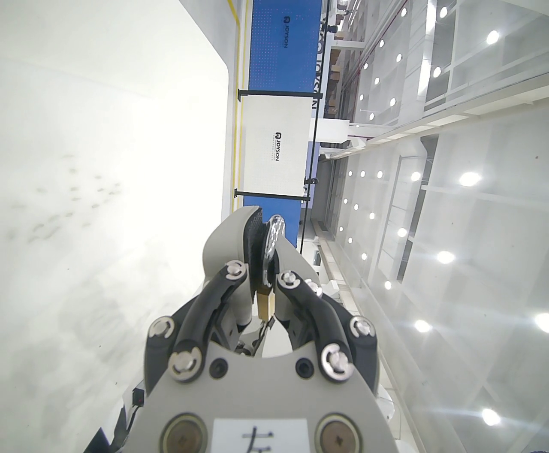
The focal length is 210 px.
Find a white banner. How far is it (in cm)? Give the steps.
Pixel: (275, 139)
Edge pixels: (272, 193), (276, 96)
Size in the image = sqrt((276 - 272)**2 + (193 - 96)**2) = 97 px
Physical size ~ 147.4 cm
Depth = focal length * physical size / size in the image = 210 * 147.4 / 97 = 319.1 cm
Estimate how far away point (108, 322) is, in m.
0.26
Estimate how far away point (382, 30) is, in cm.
410.0
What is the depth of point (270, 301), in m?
0.12
